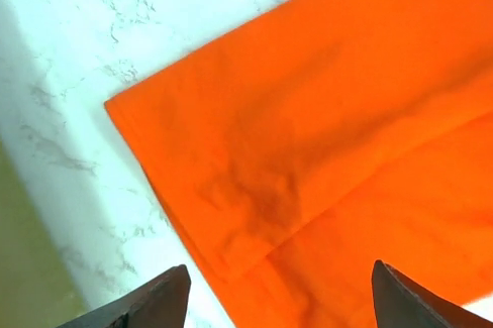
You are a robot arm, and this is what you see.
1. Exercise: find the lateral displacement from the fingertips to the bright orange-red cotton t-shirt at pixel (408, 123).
right: 9.8 centimetres
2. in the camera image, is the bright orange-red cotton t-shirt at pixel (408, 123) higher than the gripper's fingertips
yes
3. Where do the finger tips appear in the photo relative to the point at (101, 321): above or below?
above
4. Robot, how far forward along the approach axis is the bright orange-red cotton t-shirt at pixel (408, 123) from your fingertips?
about 16.9 centimetres
